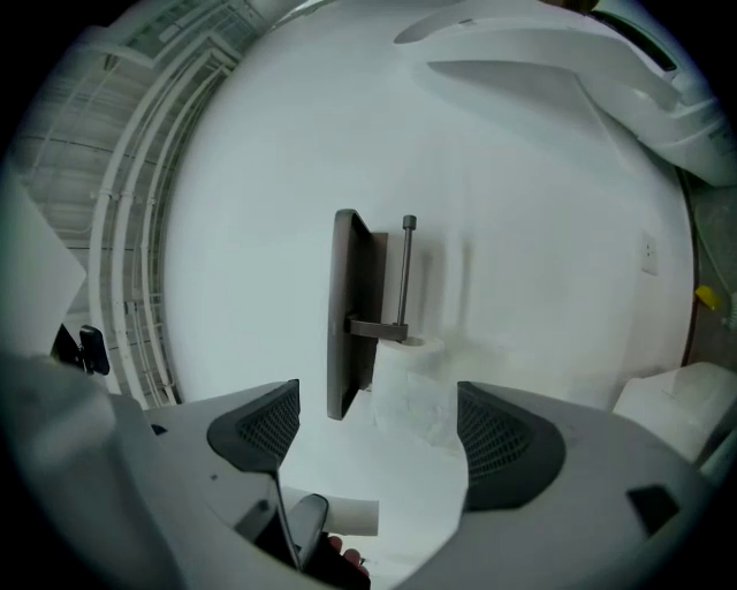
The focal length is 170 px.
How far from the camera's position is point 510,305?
229mm

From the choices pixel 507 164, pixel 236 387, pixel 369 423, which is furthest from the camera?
pixel 236 387

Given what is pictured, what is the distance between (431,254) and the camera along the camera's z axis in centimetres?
26.0

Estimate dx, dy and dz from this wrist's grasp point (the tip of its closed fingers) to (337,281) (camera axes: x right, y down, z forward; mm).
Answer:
(-30, -69, 82)

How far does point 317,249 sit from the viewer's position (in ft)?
1.068

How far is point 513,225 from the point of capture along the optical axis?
0.717ft

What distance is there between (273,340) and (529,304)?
1.676 ft

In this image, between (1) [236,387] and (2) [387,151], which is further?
(1) [236,387]

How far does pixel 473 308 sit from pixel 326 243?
28.2cm

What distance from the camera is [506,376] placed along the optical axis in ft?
0.769

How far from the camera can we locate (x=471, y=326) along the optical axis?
24.8cm

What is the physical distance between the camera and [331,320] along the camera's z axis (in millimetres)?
192

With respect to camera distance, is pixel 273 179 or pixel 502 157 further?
pixel 273 179

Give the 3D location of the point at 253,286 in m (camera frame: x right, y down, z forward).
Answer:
(-0.290, -0.024, 0.381)

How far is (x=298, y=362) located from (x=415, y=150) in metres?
0.488

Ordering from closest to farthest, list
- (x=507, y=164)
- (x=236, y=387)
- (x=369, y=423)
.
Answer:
(x=507, y=164) → (x=369, y=423) → (x=236, y=387)

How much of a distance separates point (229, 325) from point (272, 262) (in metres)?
0.246

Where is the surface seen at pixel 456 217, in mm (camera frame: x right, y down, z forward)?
(136, -126, 248)

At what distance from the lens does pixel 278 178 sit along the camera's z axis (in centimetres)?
35.2

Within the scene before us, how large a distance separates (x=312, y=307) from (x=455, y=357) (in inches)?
10.82

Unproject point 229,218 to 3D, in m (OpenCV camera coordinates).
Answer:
(-0.414, -0.227, 0.399)

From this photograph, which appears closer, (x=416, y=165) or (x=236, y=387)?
(x=416, y=165)

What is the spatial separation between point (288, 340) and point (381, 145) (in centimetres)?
44.9

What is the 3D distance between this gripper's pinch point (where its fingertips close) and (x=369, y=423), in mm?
297

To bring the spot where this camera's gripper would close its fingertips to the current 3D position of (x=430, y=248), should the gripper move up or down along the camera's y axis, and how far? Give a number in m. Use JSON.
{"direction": "up", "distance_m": 0.128}

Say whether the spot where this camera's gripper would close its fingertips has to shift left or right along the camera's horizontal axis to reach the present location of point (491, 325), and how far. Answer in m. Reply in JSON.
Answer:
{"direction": "right", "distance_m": 0.195}

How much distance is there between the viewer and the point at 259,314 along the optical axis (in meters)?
0.380
